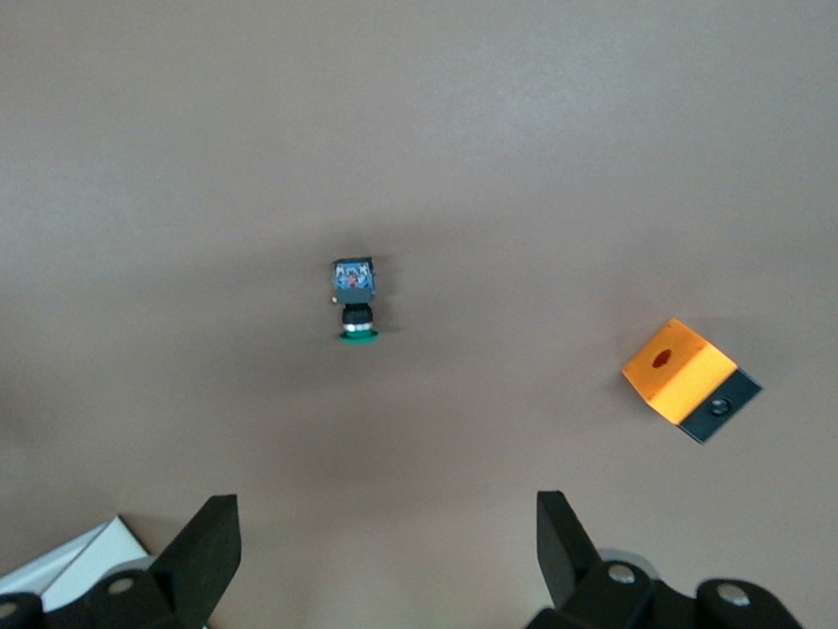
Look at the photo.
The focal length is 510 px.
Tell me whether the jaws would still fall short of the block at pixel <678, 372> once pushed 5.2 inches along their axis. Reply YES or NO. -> YES.
